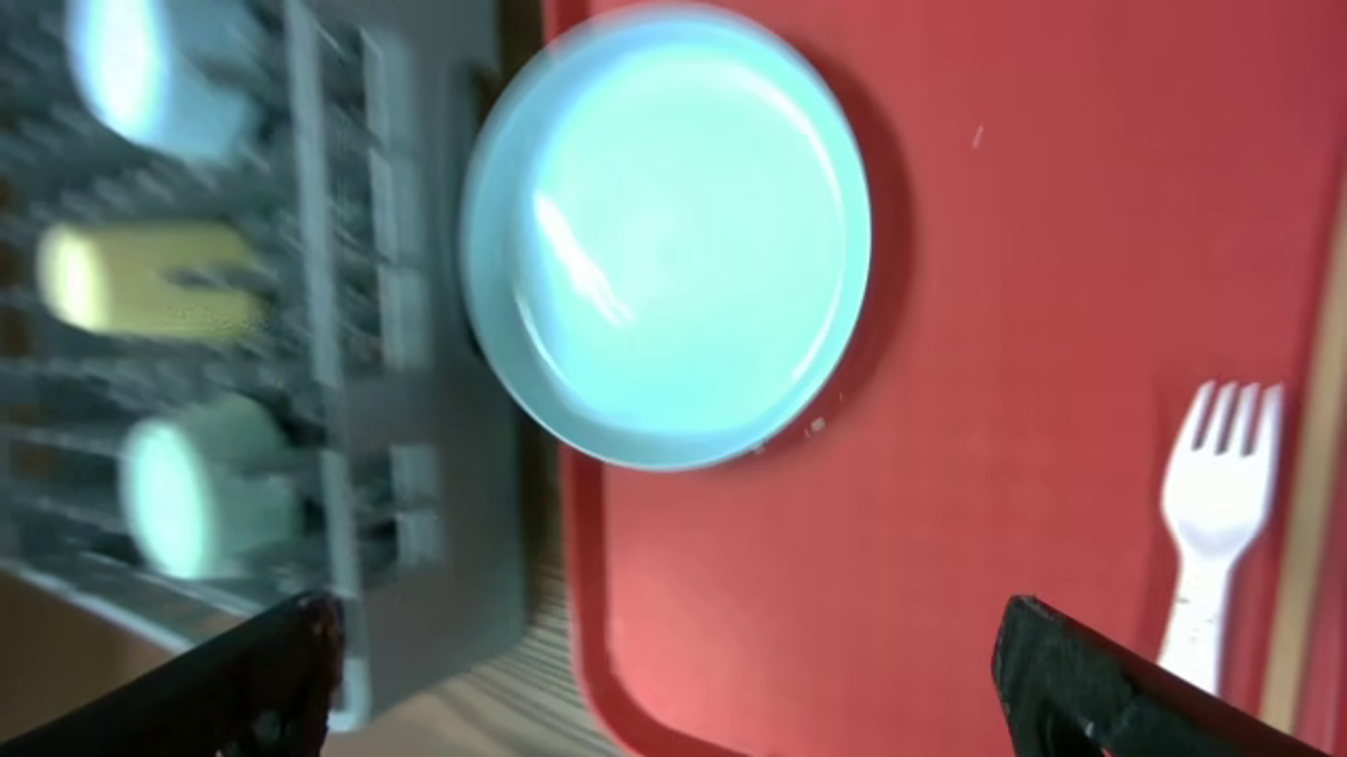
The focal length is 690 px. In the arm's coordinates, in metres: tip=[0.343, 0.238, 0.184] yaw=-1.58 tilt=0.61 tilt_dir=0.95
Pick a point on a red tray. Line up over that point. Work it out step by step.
Red tray: pixel (1101, 137)
Spot straight below the gripper: (920, 429)
Gap right in the image ≈ 0.053 m
Gap up in the image ≈ 0.102 m
Image right, in the arm's axes = (cos(yaw), sin(yaw)) = (cos(-1.58), sin(-1.58)) = (-0.009, -1.000)
Image up, in the arm's axes = (-sin(yaw), cos(yaw)) = (1.000, -0.009)
Move = gap right · image right + gap up · image up = 0.053 · (-0.009, -1.000) + 0.102 · (1.000, -0.009) = (0.102, -0.054) m
Goal = tip + move = (0.343, 0.238) + (0.102, -0.054) = (0.445, 0.184) m
Length of the move = √(0.102² + (-0.054)²) = 0.115 m
Already lined up (within 0.02 m)? 0.115 ≥ 0.02, so no
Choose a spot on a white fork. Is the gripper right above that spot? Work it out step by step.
White fork: pixel (1223, 463)
Spot straight below the gripper: (920, 429)
Gap right in the image ≈ 0.091 m
Gap up in the image ≈ -0.001 m
Image right, in the arm's axes = (cos(yaw), sin(yaw)) = (cos(-1.58), sin(-1.58)) = (-0.009, -1.000)
Image up, in the arm's axes = (-sin(yaw), cos(yaw)) = (1.000, -0.009)
Move = gap right · image right + gap up · image up = 0.091 · (-0.009, -1.000) + (-0.001) · (1.000, -0.009) = (-0.002, -0.091) m
Goal = tip + move = (0.343, 0.238) + (-0.002, -0.091) = (0.341, 0.147) m
Length of the move = √((-0.002)² + (-0.091)²) = 0.091 m
Lined up (within 0.02 m)? 0.091 ≥ 0.02, so no
